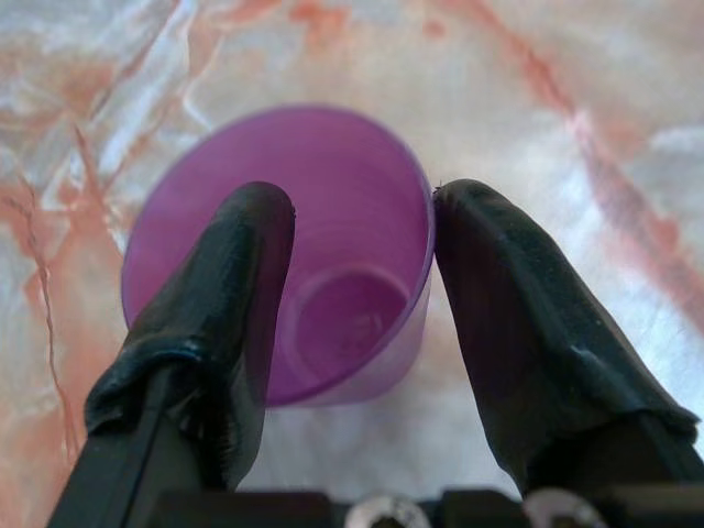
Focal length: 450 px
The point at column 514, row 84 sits 208 millimeters from the camera.
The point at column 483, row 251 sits 74 millimeters from the camera.
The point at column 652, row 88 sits 189 millimeters from the camera.
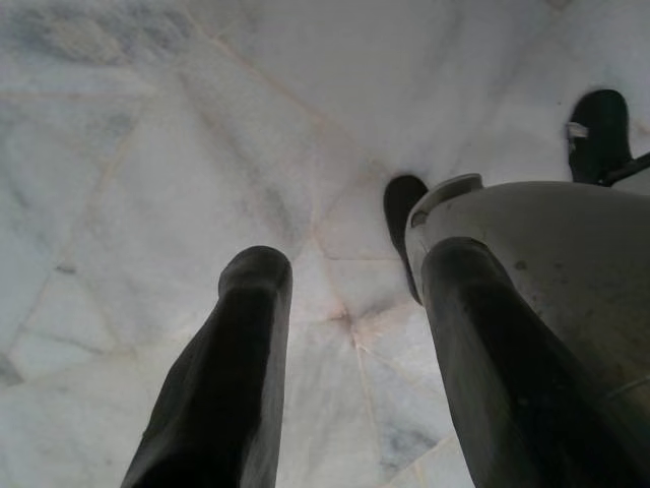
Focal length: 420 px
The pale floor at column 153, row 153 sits 585 millimeters from the camera.
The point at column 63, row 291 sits 643 millimeters from the camera.
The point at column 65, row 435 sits 700 millimeters from the camera.
